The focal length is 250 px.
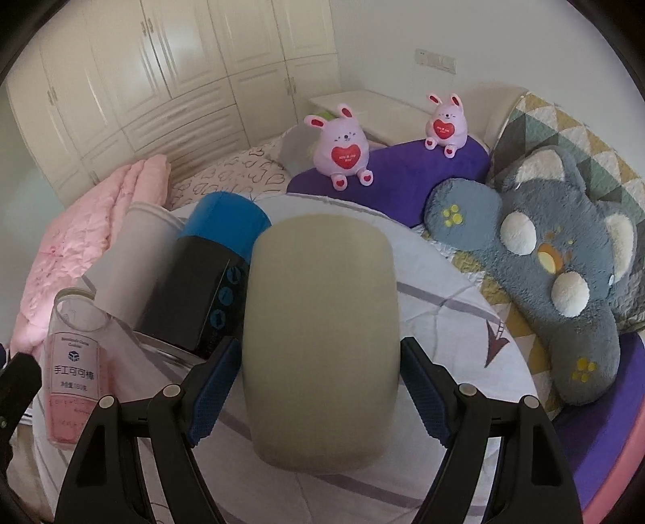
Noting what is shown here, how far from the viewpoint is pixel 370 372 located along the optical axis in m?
0.085

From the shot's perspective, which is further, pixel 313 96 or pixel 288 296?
pixel 313 96

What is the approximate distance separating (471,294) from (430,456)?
11.2cm

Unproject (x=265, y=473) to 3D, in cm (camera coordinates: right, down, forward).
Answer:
(-3.0, 11.2, 10.6)

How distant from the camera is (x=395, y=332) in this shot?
0.322 ft

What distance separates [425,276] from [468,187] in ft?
1.488

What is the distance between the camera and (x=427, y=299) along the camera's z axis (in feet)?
0.510

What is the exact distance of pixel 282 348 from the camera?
0.284 feet

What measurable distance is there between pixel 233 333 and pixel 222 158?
180.1 centimetres

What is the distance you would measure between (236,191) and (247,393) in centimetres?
105.8

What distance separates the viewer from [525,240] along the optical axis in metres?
0.374

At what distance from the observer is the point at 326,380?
81 millimetres

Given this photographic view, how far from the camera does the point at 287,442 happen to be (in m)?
0.076

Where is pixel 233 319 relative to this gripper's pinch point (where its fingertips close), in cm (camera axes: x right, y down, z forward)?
(-4.8, -1.3, 0.3)

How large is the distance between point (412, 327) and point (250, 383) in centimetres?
10.3

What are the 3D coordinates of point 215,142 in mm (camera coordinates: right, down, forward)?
(-712, -939, 1454)

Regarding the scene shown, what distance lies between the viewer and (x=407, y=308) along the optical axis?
154 mm

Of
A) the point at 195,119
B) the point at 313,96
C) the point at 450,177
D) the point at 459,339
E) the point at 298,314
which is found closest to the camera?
the point at 298,314

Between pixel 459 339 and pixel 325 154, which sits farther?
pixel 325 154

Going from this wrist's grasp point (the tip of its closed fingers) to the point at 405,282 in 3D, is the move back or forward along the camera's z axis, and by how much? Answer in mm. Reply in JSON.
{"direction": "forward", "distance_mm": 36}

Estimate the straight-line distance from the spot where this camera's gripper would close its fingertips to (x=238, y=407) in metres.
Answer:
0.066

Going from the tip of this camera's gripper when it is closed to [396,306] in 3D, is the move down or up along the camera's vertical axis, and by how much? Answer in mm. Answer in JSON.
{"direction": "up", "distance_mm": 23}

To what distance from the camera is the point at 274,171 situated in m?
1.038

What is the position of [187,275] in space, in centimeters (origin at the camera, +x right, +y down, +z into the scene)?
(-7.1, -0.1, 12.2)

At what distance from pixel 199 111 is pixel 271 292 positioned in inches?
69.19

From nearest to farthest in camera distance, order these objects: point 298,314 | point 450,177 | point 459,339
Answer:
point 298,314 < point 459,339 < point 450,177

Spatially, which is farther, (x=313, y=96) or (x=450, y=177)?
(x=313, y=96)
